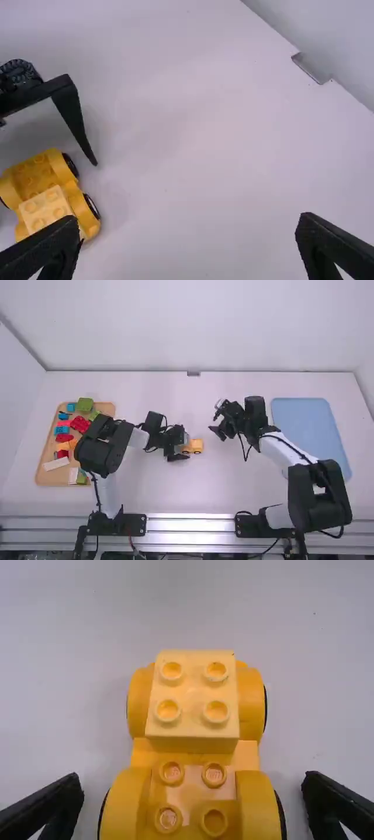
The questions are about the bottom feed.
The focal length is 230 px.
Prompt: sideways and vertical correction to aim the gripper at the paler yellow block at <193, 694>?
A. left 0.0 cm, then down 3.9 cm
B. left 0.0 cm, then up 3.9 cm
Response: B. left 0.0 cm, then up 3.9 cm

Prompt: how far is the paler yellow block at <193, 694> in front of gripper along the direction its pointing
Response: 0.5 cm.

